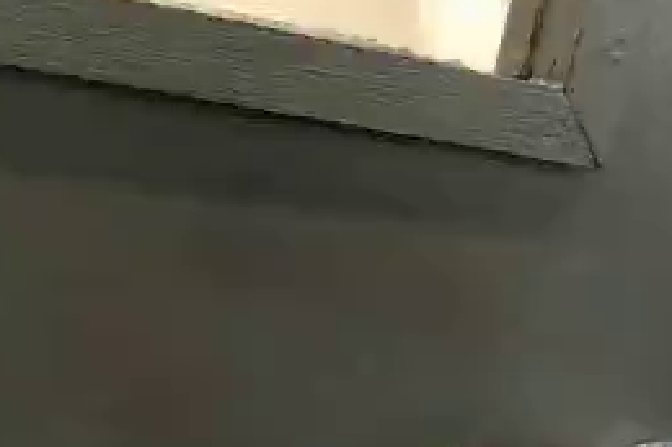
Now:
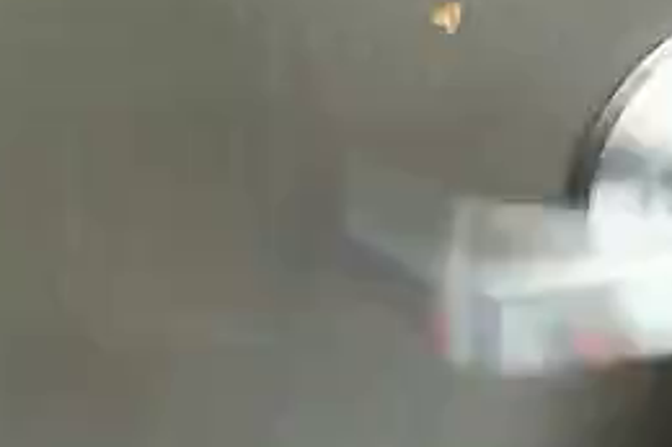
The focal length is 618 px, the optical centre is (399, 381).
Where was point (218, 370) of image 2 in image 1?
out of view
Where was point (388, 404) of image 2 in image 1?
out of view
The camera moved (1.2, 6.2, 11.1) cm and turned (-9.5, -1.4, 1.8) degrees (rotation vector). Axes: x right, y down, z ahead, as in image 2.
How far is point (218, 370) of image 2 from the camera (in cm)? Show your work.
Same point in image 1: out of view, so can't triangulate
Depth ≈ 16.4 cm
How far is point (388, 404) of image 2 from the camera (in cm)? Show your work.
Same point in image 1: out of view, so can't triangulate
Depth ≈ 18.6 cm
